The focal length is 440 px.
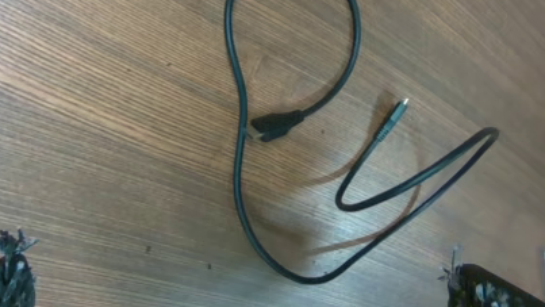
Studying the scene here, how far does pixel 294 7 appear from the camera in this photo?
0.34 metres

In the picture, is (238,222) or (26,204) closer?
(26,204)

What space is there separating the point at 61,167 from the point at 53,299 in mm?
88

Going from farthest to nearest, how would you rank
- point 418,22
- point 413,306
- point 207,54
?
point 413,306 > point 418,22 > point 207,54

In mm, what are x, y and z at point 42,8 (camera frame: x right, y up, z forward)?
(-138, 87, 250)

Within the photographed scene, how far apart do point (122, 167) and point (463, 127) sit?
339mm

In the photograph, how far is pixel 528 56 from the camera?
1.610 ft

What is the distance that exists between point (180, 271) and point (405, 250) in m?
0.23

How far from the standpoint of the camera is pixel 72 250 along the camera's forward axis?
11.16 inches

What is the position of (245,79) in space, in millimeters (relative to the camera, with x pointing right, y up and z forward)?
(-21, 56, 325)

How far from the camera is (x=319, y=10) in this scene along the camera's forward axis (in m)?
0.35

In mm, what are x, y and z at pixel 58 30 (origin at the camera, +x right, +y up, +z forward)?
(-131, 75, 256)

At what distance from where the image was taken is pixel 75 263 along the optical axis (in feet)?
0.94

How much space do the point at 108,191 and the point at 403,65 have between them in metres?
0.28

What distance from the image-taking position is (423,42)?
0.41m

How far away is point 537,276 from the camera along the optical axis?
1.867 ft

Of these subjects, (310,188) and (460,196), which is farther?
(460,196)

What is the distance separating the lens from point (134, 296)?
310 millimetres

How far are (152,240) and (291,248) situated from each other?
11.9 centimetres

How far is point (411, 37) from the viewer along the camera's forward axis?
400mm

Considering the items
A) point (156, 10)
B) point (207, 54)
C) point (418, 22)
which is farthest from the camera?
point (418, 22)

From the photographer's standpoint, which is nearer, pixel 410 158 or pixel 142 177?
pixel 142 177

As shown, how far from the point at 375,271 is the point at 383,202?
67 millimetres
